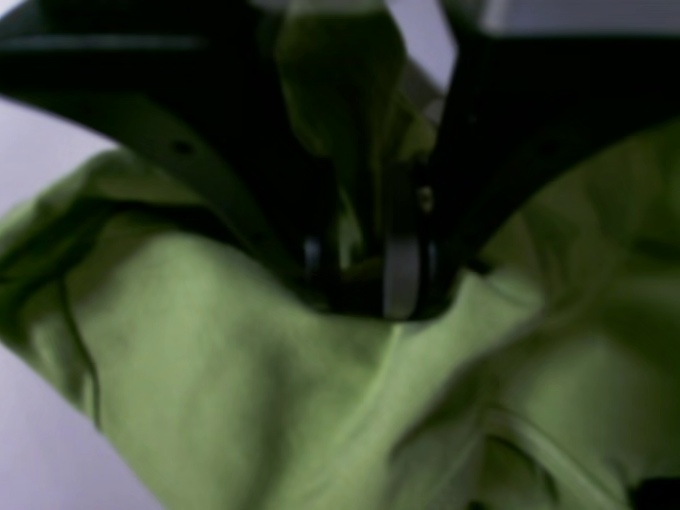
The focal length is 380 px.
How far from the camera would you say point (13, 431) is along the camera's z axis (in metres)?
0.134

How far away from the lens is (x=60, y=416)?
0.136 meters

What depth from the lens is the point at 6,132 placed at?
120mm

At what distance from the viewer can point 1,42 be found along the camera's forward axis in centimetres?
3.9

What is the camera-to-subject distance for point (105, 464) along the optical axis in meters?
0.141

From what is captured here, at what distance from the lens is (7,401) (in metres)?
0.132

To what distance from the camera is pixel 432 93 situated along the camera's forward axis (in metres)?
0.138

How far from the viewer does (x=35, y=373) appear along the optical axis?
132 mm

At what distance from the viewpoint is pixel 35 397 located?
0.438 feet
